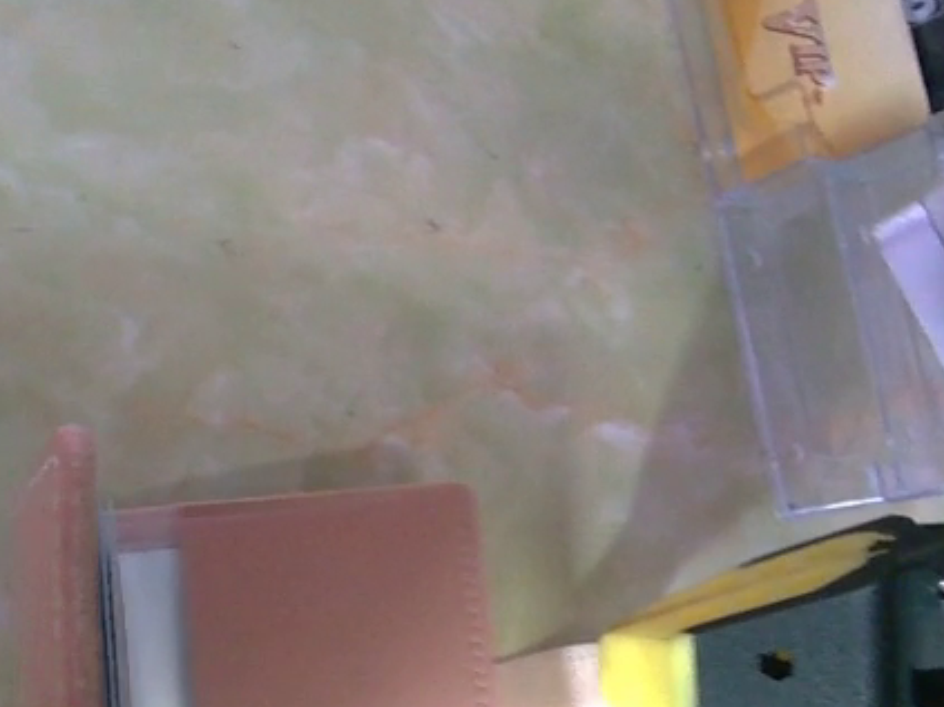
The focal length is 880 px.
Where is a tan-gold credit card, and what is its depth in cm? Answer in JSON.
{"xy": [820, 72], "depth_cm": 26.0}
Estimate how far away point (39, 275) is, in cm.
16.2
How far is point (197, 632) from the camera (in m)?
0.105
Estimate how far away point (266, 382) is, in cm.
18.2
